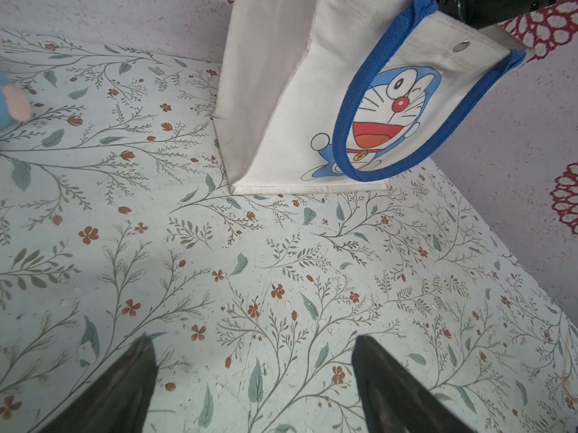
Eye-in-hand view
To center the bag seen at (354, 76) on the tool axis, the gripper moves 82 mm to the right and 86 mm up.
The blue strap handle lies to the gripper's right.
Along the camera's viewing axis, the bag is 221 mm out.
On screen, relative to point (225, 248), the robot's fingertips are lower.
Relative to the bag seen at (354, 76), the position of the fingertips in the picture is lower.
